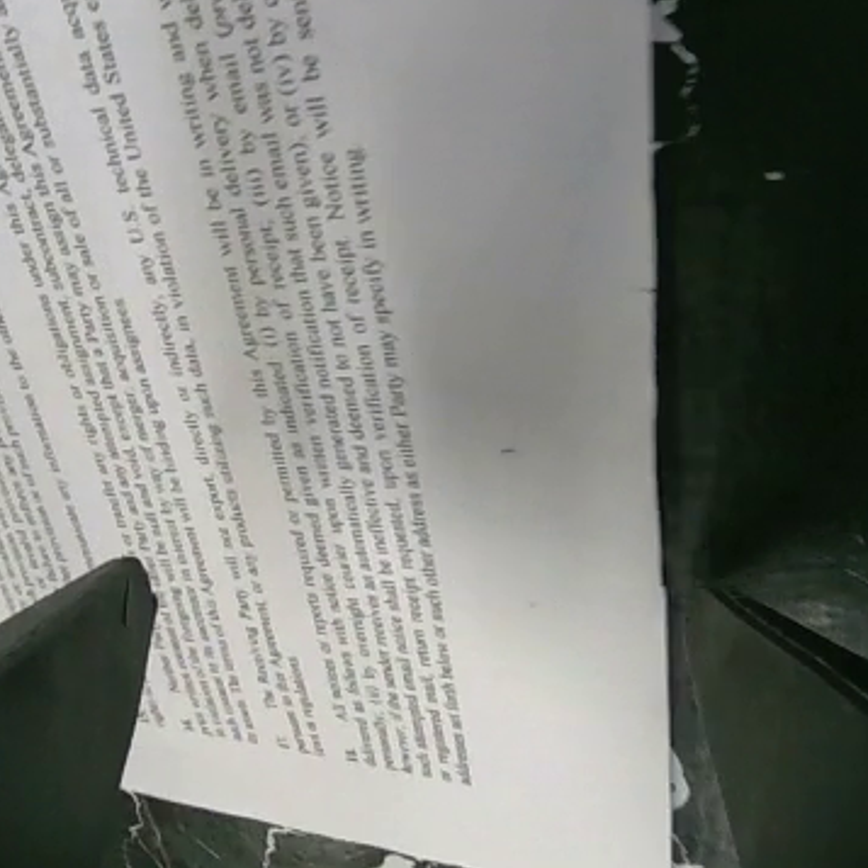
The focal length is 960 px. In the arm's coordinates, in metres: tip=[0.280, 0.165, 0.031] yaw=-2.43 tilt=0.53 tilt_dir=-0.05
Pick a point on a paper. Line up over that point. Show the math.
Paper: at (188, 229)
Spot straight below the gripper: (460, 536)
Error right in the picture ≈ -0.046 m
Error up in the picture ≈ 0.050 m
Picture right, in the arm's axes = (cos(yaw), sin(yaw)) = (cos(-2.43), sin(-2.43)) = (-0.757, -0.653)
Picture up, in the arm's axes = (-sin(yaw), cos(yaw)) = (0.653, -0.757)
Move = error right · picture right + error up · picture up = -0.046 · (-0.757, -0.653) + 0.050 · (0.653, -0.757) = (0.067, -0.008) m
Target = tip + move = (0.280, 0.165) + (0.067, -0.008) = (0.347, 0.157) m
Length of the move = √(0.067² + (-0.008)²) = 0.067 m
Lined up to begin with (within 0.02 m)? 0.067 ≥ 0.02, so no
